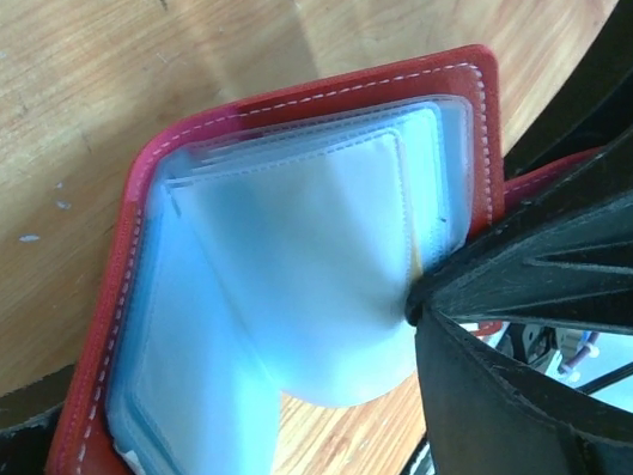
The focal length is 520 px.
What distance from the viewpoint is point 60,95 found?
120 mm

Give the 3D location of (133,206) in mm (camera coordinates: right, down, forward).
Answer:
(-38, -7, 108)

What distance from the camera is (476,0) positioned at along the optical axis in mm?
251

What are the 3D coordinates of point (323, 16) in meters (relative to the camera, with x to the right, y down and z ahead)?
(0.002, -0.075, 0.179)

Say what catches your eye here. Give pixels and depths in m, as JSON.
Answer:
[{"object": "sleeves", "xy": [316, 265], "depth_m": 0.126}, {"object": "holder", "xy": [304, 97], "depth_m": 0.120}]

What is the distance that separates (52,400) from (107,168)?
0.068 m

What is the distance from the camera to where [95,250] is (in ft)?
0.430

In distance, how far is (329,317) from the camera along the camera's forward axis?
0.444ft

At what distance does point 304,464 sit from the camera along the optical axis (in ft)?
0.676

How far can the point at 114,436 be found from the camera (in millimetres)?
85

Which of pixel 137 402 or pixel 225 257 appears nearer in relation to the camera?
pixel 137 402

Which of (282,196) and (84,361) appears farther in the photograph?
(282,196)

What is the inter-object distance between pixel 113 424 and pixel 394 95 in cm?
8.8

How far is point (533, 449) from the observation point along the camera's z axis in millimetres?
73

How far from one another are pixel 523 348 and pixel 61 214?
12.13 inches

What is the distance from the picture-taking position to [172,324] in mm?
105

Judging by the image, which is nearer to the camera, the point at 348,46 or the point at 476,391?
the point at 476,391
